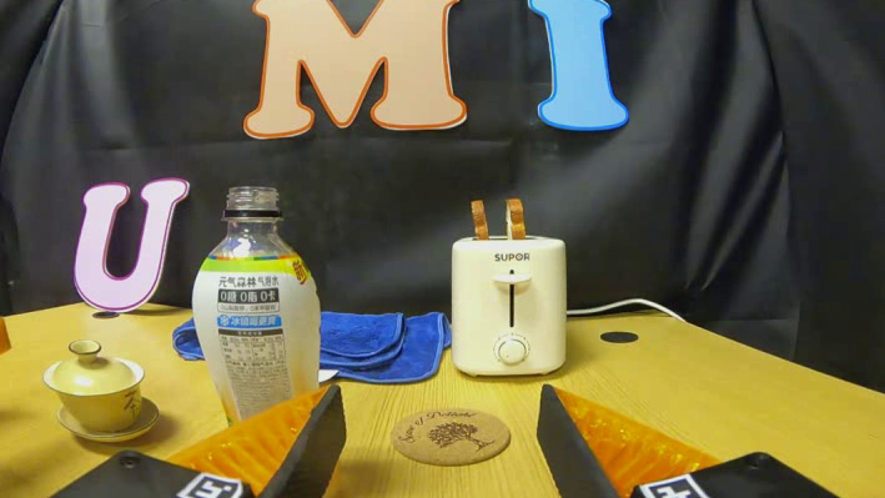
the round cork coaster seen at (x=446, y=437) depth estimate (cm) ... 27.8
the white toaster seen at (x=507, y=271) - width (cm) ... 12.2
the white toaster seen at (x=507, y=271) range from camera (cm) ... 40.6
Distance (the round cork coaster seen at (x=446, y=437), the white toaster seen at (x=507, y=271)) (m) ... 0.198
